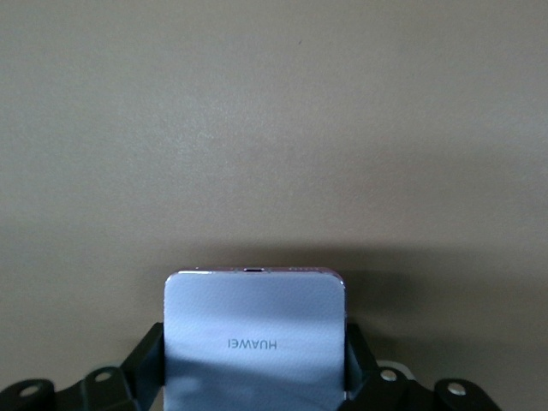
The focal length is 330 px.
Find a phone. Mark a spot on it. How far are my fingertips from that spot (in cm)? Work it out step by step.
Where the fingertips would meet: pixel (255, 334), depth ≈ 16.4 cm
Phone: pixel (253, 336), depth ≈ 12.9 cm
Forward = object depth - fingertip depth = 12.9 - 16.4 = -3.5 cm
Right of the fingertips ≈ 0.1 cm
Down from the fingertips ≈ -1.3 cm
Total distance = √(forward² + right² + down²) = √((-3.5)² + 0.1² + (-1.3)²) = 3.7 cm
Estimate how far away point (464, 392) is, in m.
0.096
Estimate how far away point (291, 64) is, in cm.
16.5
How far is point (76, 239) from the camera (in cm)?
16.7
